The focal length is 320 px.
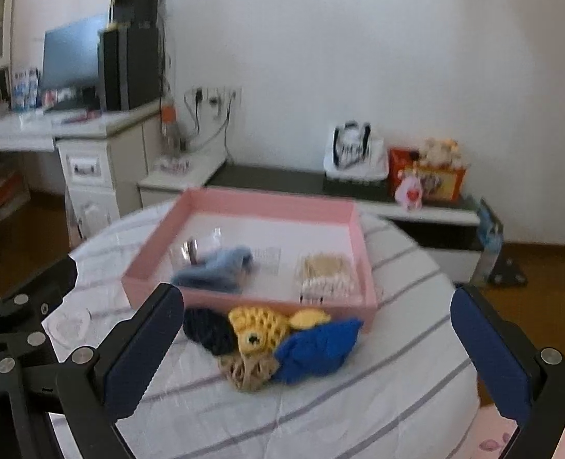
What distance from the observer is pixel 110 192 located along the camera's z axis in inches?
47.34

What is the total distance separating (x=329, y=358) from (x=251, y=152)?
143.2 cm

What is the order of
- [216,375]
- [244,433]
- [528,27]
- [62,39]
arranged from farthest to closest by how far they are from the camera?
[62,39] > [528,27] > [216,375] > [244,433]

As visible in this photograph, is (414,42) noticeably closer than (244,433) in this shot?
No

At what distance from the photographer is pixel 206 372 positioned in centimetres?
29.1

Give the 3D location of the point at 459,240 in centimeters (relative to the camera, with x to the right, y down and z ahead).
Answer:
(79.4, 6.6, 127.8)

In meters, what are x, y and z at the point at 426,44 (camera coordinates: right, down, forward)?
(0.655, -0.846, 1.171)

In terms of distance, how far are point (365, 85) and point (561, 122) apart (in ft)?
3.861

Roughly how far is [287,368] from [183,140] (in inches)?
61.34

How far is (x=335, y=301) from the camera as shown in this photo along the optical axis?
1.225 feet

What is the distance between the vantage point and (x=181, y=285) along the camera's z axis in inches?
13.68

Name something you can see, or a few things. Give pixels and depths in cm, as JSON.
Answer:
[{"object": "pink tray", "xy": [361, 246], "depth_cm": 43.5}, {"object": "striped tablecloth", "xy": [319, 432], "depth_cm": 23.8}]

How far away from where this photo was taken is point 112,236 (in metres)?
0.474

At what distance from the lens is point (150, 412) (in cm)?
24.2

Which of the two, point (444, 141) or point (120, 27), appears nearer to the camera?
point (120, 27)

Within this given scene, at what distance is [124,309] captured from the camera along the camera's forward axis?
0.349m

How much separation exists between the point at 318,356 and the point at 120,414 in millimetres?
235

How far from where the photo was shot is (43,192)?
204.9 centimetres
